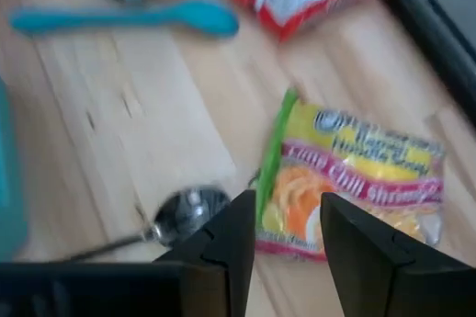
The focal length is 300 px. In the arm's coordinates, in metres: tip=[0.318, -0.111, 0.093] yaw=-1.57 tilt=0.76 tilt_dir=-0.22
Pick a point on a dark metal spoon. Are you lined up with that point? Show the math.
Dark metal spoon: at (195, 203)
Going straight down, the gripper lands at: (244, 235)
Error right in the picture ≈ -0.035 m
Error up in the picture ≈ 0.018 m
Picture right, in the arm's axes = (cos(yaw), sin(yaw)) = (cos(-1.57), sin(-1.57)) = (0.001, -1.000)
Picture up, in the arm's axes = (-sin(yaw), cos(yaw)) = (1.000, 0.001)
Move = error right × picture right + error up × picture up = -0.035 × (0.001, -1.000) + 0.018 × (1.000, 0.001) = (0.018, 0.035) m
Target = tip + move = (0.318, -0.111) + (0.018, 0.035) = (0.336, -0.076) m
Length of the move = √(0.018² + 0.035²) = 0.039 m
Lined up (within 0.02 m)? 0.039 ≥ 0.02, so no
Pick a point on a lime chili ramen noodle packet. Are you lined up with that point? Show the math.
Lime chili ramen noodle packet: at (332, 152)
Going straight down, the gripper lands at: (244, 235)
Error right in the picture ≈ 0.055 m
Error up in the picture ≈ 0.053 m
Picture right, in the arm's axes = (cos(yaw), sin(yaw)) = (cos(-1.57), sin(-1.57)) = (0.001, -1.000)
Picture up, in the arm's axes = (-sin(yaw), cos(yaw)) = (1.000, 0.001)
Move = error right × picture right + error up × picture up = 0.055 × (0.001, -1.000) + 0.053 × (1.000, 0.001) = (0.053, -0.055) m
Target = tip + move = (0.318, -0.111) + (0.053, -0.055) = (0.371, -0.166) m
Length of the move = √(0.053² + (-0.055)²) = 0.076 m
Lined up (within 0.02 m)? 0.076 ≥ 0.02, so no
